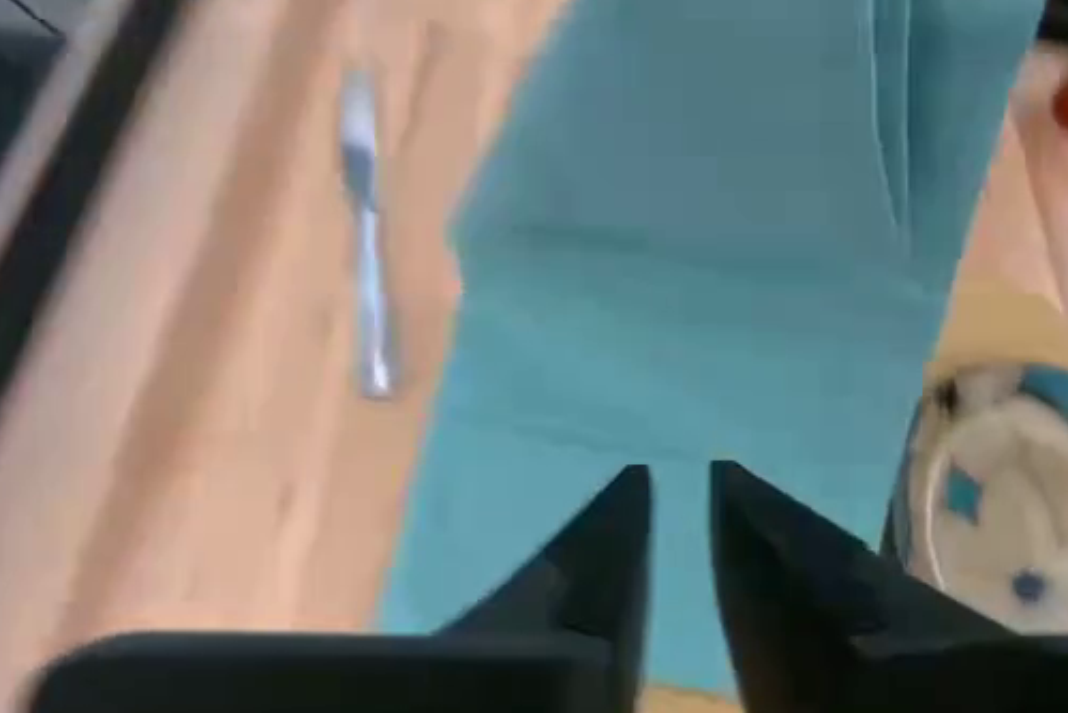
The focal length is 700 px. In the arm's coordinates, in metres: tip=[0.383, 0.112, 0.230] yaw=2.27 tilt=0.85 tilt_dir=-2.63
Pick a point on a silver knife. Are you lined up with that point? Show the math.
Silver knife: pixel (360, 99)
Going straight down, the gripper lands at: (540, 650)
Gap right in the picture ≈ -0.120 m
Gap up in the picture ≈ 0.289 m
Picture right, in the arm's axes = (cos(yaw), sin(yaw)) = (cos(2.27), sin(2.27)) = (-0.644, 0.765)
Picture up, in the arm's axes = (-sin(yaw), cos(yaw)) = (-0.765, -0.644)
Move = gap right × picture right + gap up × picture up = -0.120 × (-0.644, 0.765) + 0.289 × (-0.765, -0.644) = (-0.144, -0.278) m
Target = tip + move = (0.383, 0.112) + (-0.144, -0.278) = (0.239, -0.166) m
Distance to move = √((-0.144)² + (-0.278)²) = 0.313 m
Lined up (within 0.02 m)? 0.313 ≥ 0.02, so no
